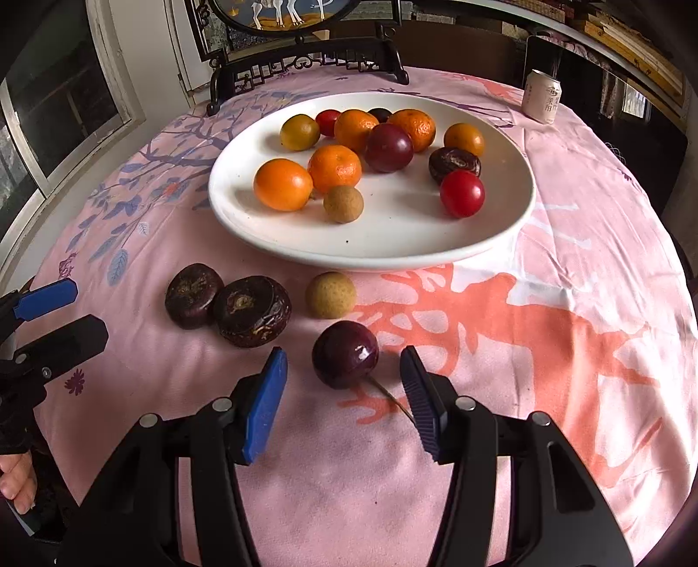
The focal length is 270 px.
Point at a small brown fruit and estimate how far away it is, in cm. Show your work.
Pixel: (343, 203)
Opposite edges: (323, 204), (363, 204)
Apparent size = 363 − 323 = 40 px
Physical size ≈ 2.5 cm
Distance from the camera = focal length × physical size ÷ apparent size = 270 × 2.5 ÷ 40 = 16.9 cm
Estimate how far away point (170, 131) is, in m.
0.379
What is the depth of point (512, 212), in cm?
13.9
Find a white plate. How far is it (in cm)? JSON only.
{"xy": [403, 229], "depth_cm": 16.6}
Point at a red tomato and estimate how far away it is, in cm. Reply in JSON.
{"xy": [461, 188], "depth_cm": 14.8}
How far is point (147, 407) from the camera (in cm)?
11.5
